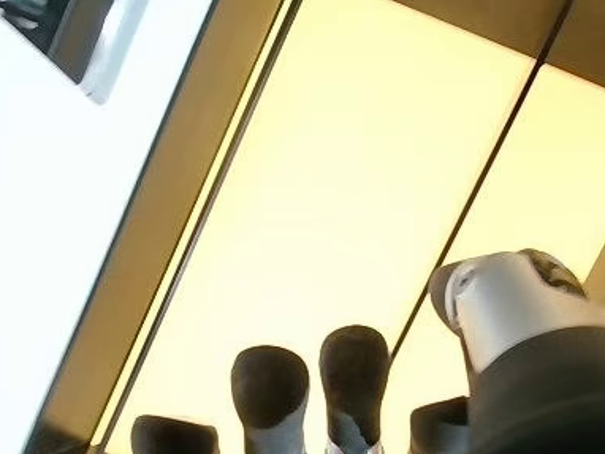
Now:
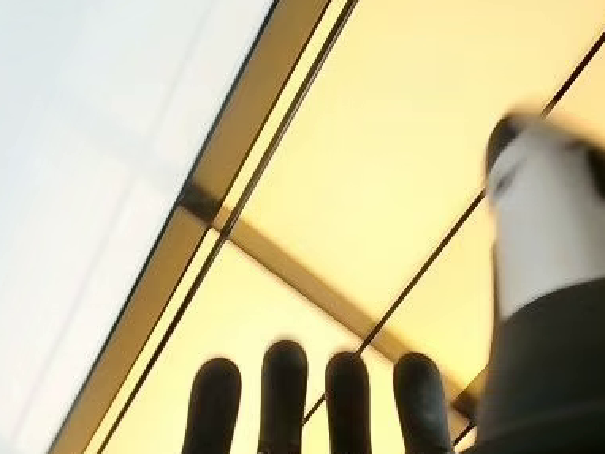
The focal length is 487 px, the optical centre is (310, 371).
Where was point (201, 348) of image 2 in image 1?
out of view
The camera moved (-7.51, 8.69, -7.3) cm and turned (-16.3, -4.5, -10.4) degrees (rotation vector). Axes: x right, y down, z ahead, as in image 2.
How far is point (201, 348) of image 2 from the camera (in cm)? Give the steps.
In image 1: out of view, so can't triangulate
Estimated depth ≈ 64.3 cm
